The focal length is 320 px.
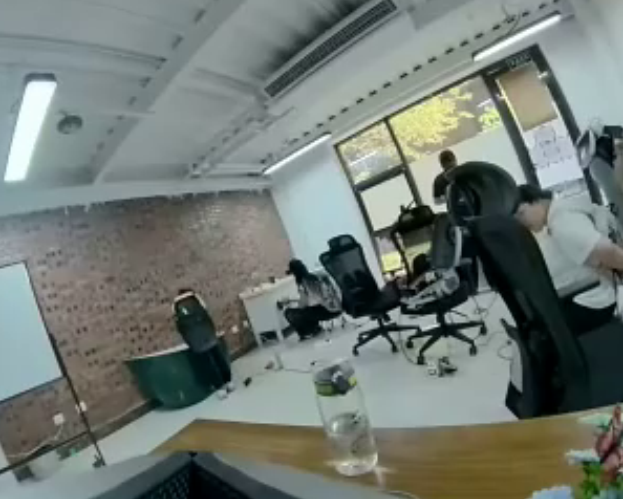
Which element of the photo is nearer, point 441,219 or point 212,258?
point 441,219

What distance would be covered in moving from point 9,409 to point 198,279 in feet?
9.12

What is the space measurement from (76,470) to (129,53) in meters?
3.42

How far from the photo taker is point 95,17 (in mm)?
1507

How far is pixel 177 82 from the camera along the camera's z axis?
7.706 ft

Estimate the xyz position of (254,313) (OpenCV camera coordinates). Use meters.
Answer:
(-0.793, 0.924, 4.510)

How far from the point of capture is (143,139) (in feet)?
10.51

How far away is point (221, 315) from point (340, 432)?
4.02 m

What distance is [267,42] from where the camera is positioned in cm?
275.8

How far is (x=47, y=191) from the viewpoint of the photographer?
8.513ft

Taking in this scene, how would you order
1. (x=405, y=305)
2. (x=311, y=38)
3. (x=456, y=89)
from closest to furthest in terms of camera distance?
(x=405, y=305) < (x=311, y=38) < (x=456, y=89)

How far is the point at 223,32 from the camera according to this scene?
208.3 centimetres

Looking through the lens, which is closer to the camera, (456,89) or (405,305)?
(405,305)

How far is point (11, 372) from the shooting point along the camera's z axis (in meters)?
1.31

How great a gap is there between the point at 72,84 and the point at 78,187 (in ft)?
4.81

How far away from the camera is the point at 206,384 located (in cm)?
291.5

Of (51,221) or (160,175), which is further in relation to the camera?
(160,175)

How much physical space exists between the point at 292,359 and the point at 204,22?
3.26 m

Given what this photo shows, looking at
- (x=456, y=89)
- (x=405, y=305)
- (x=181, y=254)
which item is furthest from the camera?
(x=456, y=89)

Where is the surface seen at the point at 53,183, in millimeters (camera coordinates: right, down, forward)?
(-2722, -855, 2687)

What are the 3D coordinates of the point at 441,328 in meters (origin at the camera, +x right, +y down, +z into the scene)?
(1.052, 0.588, 2.561)

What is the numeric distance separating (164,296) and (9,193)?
7.057 ft

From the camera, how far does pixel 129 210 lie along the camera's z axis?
11.343ft
